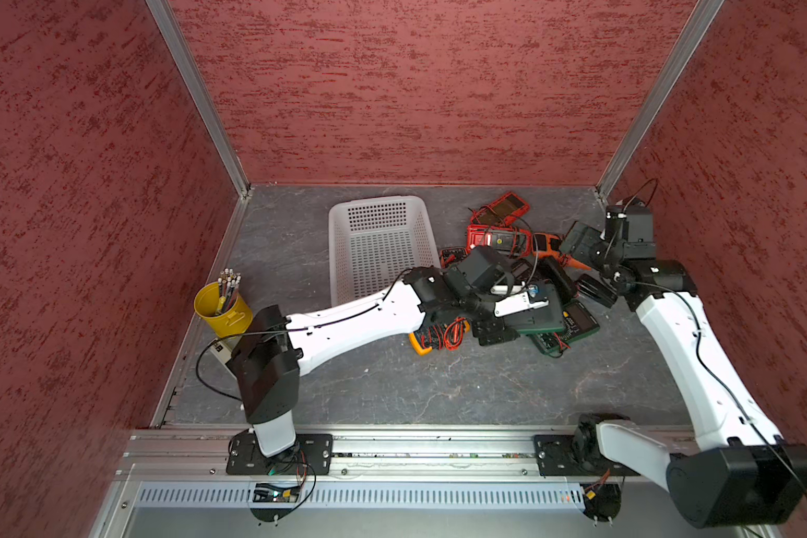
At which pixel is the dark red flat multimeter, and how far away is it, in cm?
(502, 211), 113.2 cm
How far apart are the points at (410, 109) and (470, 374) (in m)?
0.70
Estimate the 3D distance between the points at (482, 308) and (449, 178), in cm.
68.3
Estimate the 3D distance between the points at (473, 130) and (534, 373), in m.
0.67
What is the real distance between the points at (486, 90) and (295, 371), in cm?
84.4
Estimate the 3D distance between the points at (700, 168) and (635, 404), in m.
0.56
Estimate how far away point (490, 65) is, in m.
0.94
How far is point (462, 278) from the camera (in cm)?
57.9
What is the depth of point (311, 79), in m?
0.97
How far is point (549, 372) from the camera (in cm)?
87.0
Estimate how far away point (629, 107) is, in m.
1.05
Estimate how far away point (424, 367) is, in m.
0.87
